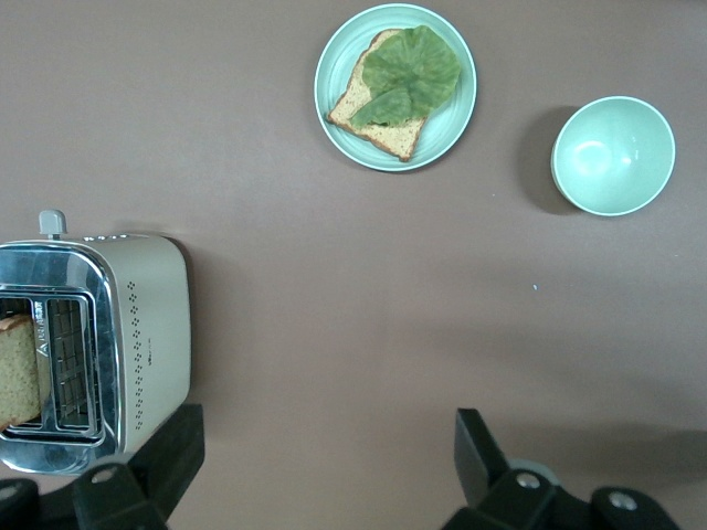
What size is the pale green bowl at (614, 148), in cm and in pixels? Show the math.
Actual size: about 13.5 cm
Opposite edges: (573, 115), (654, 196)
Size in the image = sqrt((654 - 573)^2 + (196 - 115)^2) = 115 px
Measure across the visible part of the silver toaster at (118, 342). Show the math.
Actual size: about 17.2 cm
Opposite edges: (35, 342), (189, 342)
Size in the image = 189 - 35 = 154 px
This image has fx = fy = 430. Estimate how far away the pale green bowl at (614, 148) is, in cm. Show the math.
Distance from the camera = focal length * actual size / size in the image = 430 * 13.5 / 115 = 50.5 cm
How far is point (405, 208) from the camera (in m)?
0.56
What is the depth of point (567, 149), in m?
0.52
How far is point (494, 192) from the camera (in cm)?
55.4
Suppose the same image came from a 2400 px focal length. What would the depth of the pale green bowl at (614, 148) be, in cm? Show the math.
Distance from the camera = focal length * actual size / size in the image = 2400 * 13.5 / 115 = 281.7 cm
